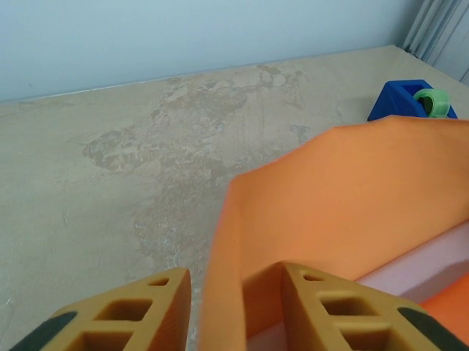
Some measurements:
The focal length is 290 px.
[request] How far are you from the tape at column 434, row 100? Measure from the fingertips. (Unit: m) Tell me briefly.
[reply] Roughly 0.369m.
